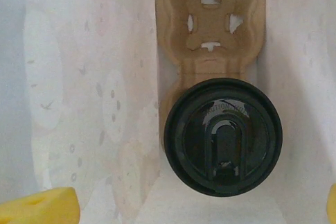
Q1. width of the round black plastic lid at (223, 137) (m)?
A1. Maybe 0.084 m.

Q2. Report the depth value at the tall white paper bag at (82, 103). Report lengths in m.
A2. Close to 0.139 m.

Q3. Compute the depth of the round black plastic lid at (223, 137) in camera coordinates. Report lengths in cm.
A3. The depth is 18.9 cm.

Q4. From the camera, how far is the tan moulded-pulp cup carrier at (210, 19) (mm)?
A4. Looks like 310 mm.

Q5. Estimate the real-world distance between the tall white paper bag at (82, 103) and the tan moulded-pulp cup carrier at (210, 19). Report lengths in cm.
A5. Roughly 20.7 cm.

